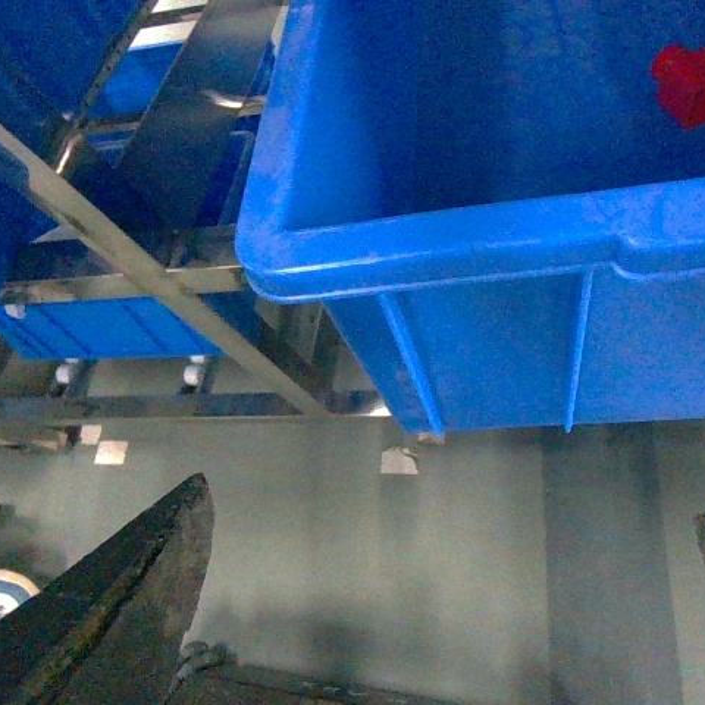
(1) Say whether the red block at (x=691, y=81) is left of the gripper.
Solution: No
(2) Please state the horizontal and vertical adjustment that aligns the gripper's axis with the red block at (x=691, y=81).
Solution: Right by 17.6 cm; up by 3.8 cm
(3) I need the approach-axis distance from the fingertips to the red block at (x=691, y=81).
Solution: 35.5 cm
